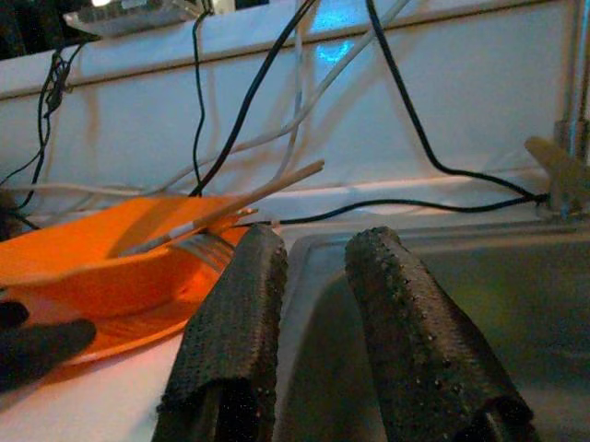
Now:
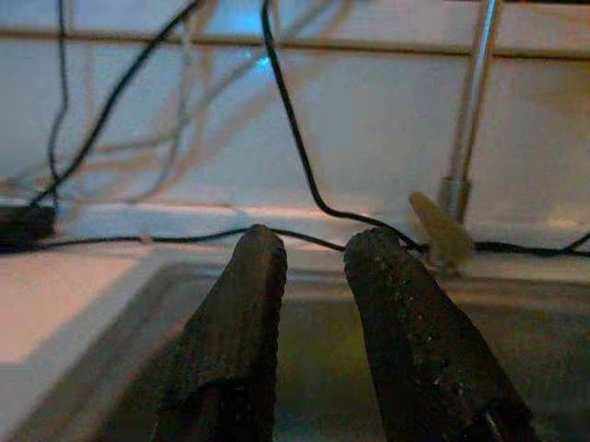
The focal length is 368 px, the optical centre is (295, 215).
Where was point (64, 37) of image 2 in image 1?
[199, 62]
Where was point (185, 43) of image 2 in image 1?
[297, 45]
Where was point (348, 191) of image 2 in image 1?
[457, 154]
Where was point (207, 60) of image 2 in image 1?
[316, 56]
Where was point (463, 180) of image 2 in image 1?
[580, 120]
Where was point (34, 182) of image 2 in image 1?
[182, 187]
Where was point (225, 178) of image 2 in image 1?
[338, 159]
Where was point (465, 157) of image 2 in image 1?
[580, 97]
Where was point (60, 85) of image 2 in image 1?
[197, 102]
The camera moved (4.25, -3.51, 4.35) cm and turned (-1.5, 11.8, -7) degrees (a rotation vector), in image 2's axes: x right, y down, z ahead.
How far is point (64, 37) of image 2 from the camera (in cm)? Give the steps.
Same point in image 1: (199, 62)
Lens distortion: small
Corrected for the turn = (199, 62) rotated by (1.5, -11.8, 7) degrees = (133, 22)
Shift in x = 133 − 64 = 69 px
Pixels from centre = 133 − 295 = -162 px
Depth = (focal length × move right − pixels from centre × move ahead) / shift = (368 × 4.25 − (-162) × 4.35) / 69 = (1564 − (-704.7)) / 69 = 2268.7 / 69 = 32.9 cm
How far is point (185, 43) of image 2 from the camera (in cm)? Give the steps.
Same point in image 1: (297, 45)
Lens distortion: small
Corrected for the turn = (297, 45) rotated by (1.5, -11.8, 7) degrees = (242, 27)
Shift in x = 242 − 185 = 57 px
Pixels from centre = 242 − 295 = -53 px
Depth = (focal length × move right − pixels from centre × move ahead) / shift = (368 × 4.25 − (-53) × 4.35) / 57 = (1564 − (-230.55)) / 57 = 1794.55 / 57 = 31.5 cm
